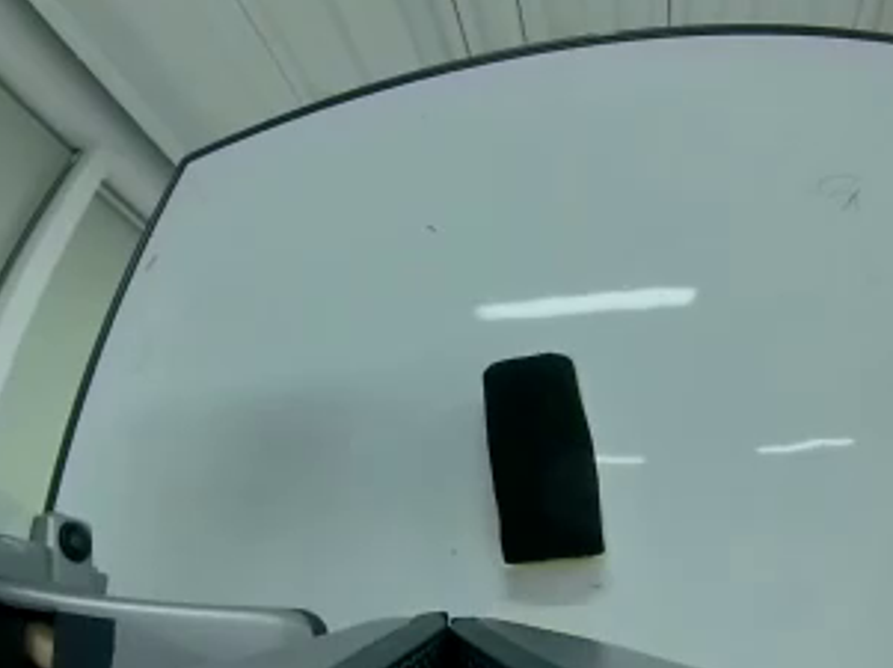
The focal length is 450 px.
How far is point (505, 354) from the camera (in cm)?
28.7
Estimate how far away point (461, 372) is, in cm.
29.3
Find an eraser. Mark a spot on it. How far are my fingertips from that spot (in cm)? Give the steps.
Where the fingertips would meet: at (420, 597), depth ≈ 10.7 cm
Eraser: at (544, 458), depth ≈ 24.3 cm
Ahead = object depth − fingertip depth = 24.3 − 10.7 = 13.6 cm
Right of the fingertips ≈ 6.0 cm
Down from the fingertips ≈ -1.3 cm
Distance = √(ahead² + right² + down²) = √(13.6² + 6.0² + (-1.3)²) = 14.9 cm
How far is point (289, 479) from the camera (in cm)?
30.4
